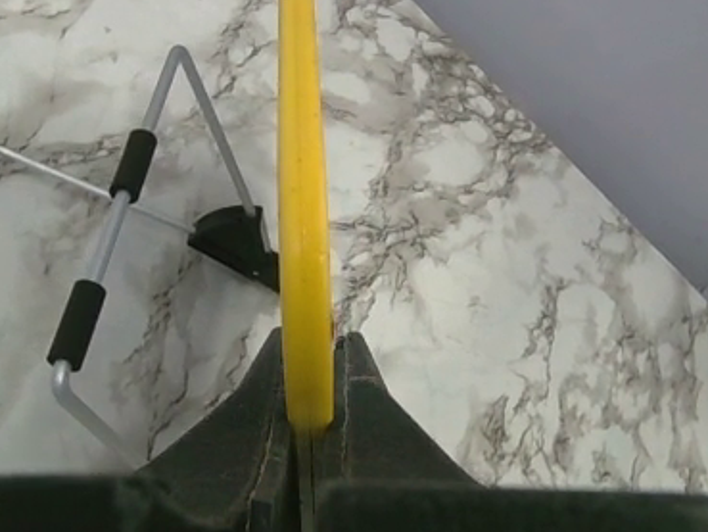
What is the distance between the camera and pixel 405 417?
0.10 m

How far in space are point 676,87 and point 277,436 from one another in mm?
675

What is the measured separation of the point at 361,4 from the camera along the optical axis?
0.62 metres

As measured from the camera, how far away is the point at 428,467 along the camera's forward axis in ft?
0.26

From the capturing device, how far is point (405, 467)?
0.08m

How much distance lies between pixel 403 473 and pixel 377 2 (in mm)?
613

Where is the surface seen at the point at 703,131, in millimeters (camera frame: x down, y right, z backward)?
(-122, 318, -678)

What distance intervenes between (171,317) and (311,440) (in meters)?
0.29

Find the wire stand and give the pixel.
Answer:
(77, 325)

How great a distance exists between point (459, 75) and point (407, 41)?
57 mm

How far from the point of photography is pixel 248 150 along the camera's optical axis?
0.46 meters

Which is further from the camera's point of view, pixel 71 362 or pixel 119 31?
pixel 119 31

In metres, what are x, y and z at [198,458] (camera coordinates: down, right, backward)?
(0.021, -0.017, -0.083)

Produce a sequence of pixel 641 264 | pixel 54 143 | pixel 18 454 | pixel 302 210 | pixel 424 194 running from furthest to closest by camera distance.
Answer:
pixel 641 264 > pixel 424 194 > pixel 54 143 > pixel 18 454 > pixel 302 210

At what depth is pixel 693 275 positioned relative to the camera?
2.485ft

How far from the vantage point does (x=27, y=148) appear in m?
0.37

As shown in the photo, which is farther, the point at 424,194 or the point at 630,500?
the point at 424,194

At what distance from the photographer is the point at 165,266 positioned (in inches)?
15.06
